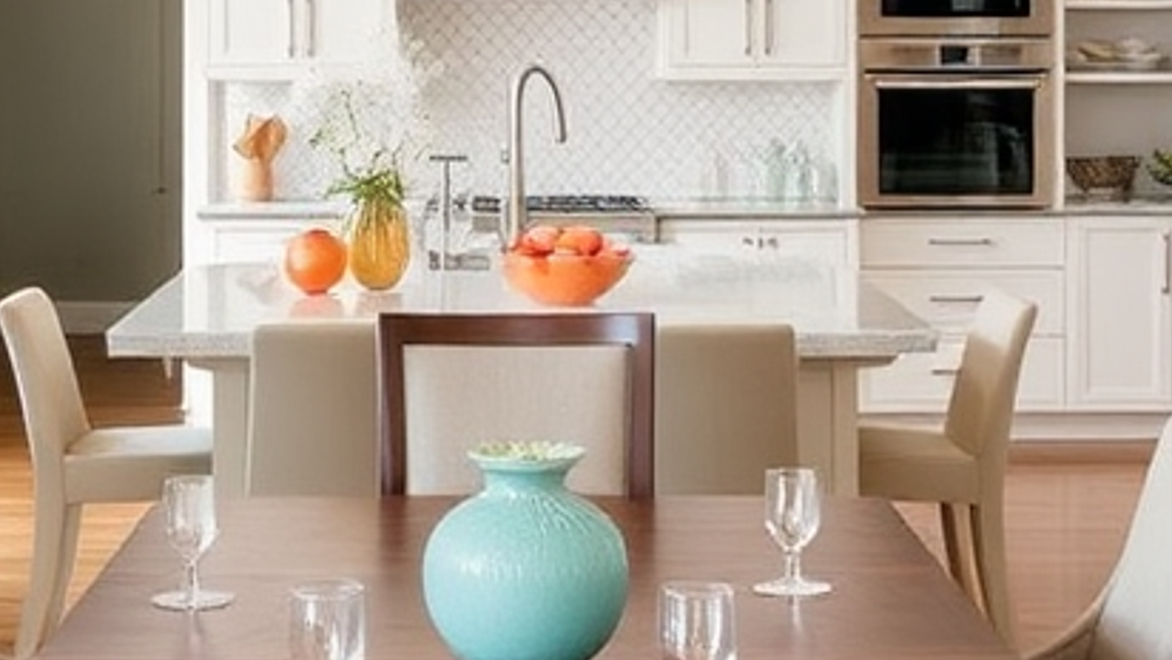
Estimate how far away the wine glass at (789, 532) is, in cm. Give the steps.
Edges: (793, 465), (792, 600)
Physical size: about 14.6 cm
Apparent size = sqrt((793 - 792)^2 + (600 - 465)^2) = 135 px
Focal length: about 2820 px
Distance from the camera = focal length * physical size / apparent size = 2820 * 14.6 / 135 = 305.0 cm
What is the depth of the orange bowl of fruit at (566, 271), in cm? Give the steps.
Edges: (500, 265), (629, 265)
Physical size: about 23.4 cm
Apparent size = 629 - 500 = 129 px
Distance from the camera = focal length * physical size / apparent size = 2820 * 23.4 / 129 = 511.5 cm
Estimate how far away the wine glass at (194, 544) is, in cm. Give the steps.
Edges: (186, 475), (192, 615)
Physical size: about 14.6 cm
Apparent size = sqrt((192 - 186)^2 + (615 - 475)^2) = 140 px
Distance from the camera = focal length * physical size / apparent size = 2820 * 14.6 / 140 = 294.1 cm
